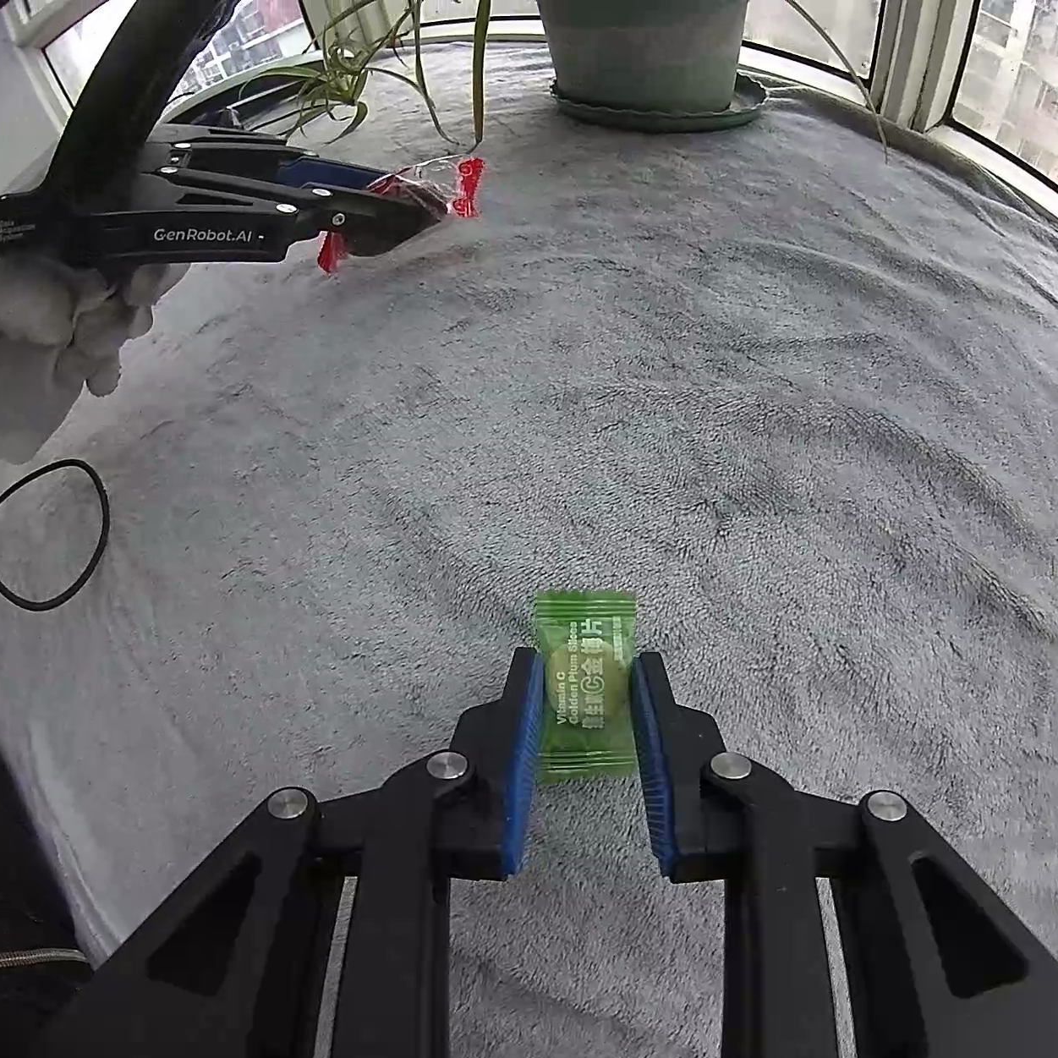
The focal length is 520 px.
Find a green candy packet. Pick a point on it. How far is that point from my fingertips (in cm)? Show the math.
Where the fingertips would meet: at (585, 681), depth ≈ 12.9 cm
Green candy packet: at (584, 686), depth ≈ 12.0 cm
Forward = object depth − fingertip depth = 12.0 − 12.9 = -0.9 cm
Right of the fingertips ≈ 0.0 cm
Down from the fingertips ≈ -0.2 cm
Distance = √(forward² + right² + down²) = √((-0.9)² + 0.0² + (-0.2)²) = 0.9 cm
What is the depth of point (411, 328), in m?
0.191
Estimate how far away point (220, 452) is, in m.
0.179
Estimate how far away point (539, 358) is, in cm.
17.8
